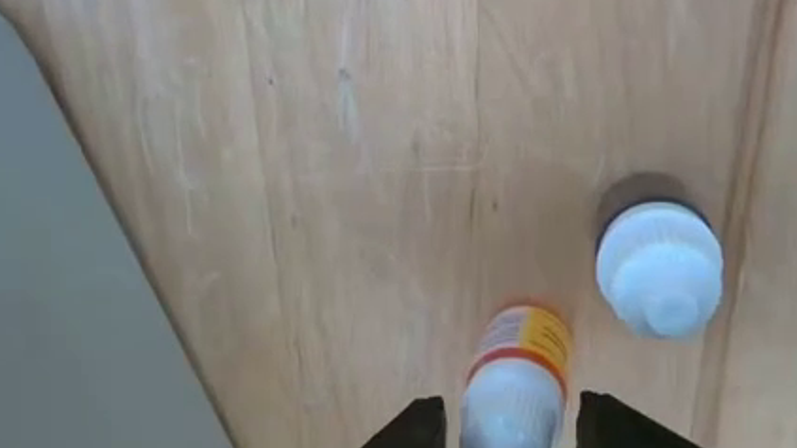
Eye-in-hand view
camera to the white-capped bottle at (x=661, y=269) distance pls
Report lengths in metres. No need to be exact. -> Its depth is about 0.08 metres.
From where this photo was taken, how far away is the orange-labelled bottle at (x=510, y=401)? Report lengths in metres. No need to be exact. -> The orange-labelled bottle at (x=510, y=401) sits about 0.10 metres away.
